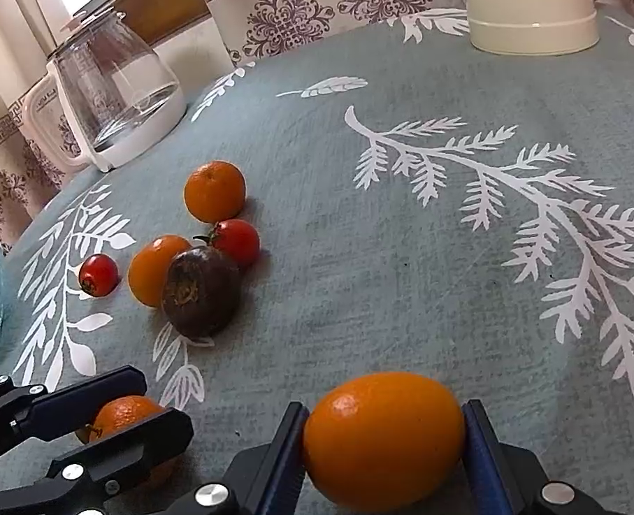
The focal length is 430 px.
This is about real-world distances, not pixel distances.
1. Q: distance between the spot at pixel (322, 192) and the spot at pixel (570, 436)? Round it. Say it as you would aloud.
seven inches
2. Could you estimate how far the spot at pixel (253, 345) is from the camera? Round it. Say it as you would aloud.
seven inches
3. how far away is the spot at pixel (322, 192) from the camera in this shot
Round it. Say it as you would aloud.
ten inches
